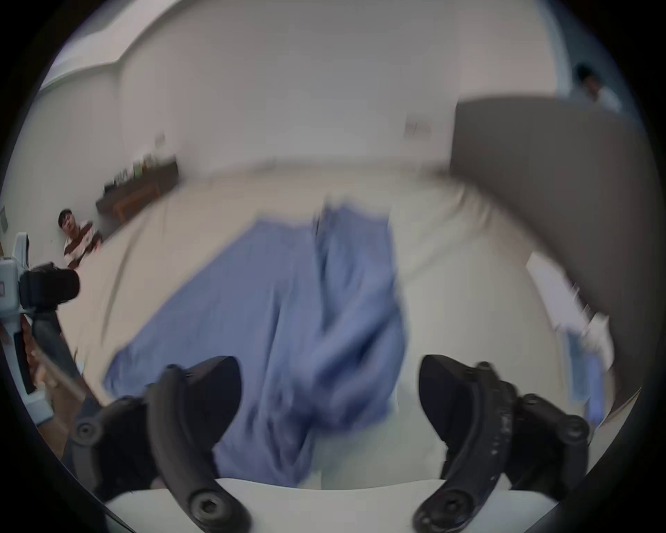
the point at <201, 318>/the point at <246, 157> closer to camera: point at <201, 318>
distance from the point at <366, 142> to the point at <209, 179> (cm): 115.1
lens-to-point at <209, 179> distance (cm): 118.2
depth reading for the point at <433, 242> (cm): 42.5
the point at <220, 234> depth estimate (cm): 48.7
